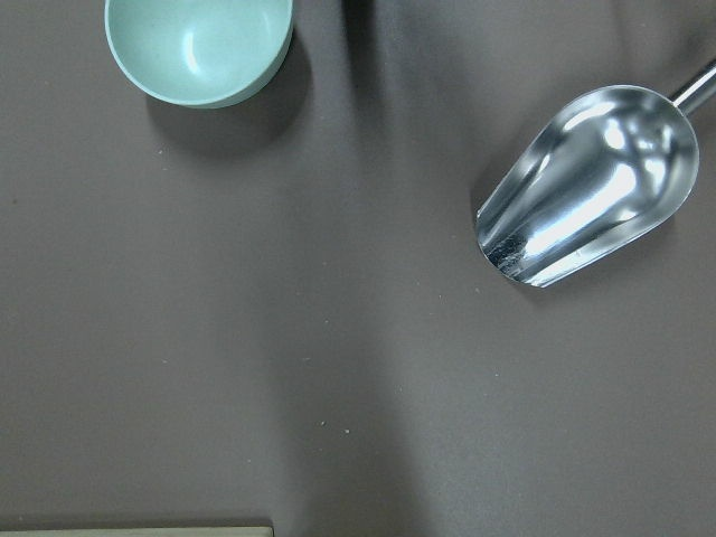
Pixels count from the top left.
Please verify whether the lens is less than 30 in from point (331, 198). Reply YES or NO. YES
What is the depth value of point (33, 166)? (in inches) 16.6 in
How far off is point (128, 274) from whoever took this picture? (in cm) 41.0 cm
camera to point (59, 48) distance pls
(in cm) 42.3 cm
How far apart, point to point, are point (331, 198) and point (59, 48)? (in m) 0.260 m
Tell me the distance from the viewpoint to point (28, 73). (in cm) 42.6 cm
